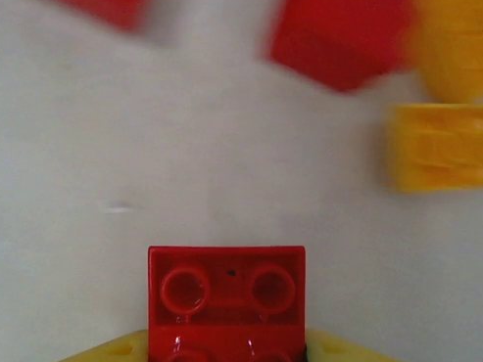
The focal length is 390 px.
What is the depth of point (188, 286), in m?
0.077
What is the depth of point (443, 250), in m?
0.165
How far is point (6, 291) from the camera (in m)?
0.121
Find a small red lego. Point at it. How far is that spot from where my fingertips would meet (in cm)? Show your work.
Where the fingertips would meet: pixel (224, 351), depth ≈ 9.3 cm
Small red lego: pixel (344, 20), depth ≈ 11.9 cm
Forward = object depth - fingertip depth = 11.9 - 9.3 = 2.6 cm
Right of the fingertips ≈ 3.8 cm
Down from the fingertips ≈ -9.3 cm
Straight-line distance = sqrt(forward^2 + right^2 + down^2) = sqrt(2.6^2 + 3.8^2 + (-9.3)^2) = 10.4 cm
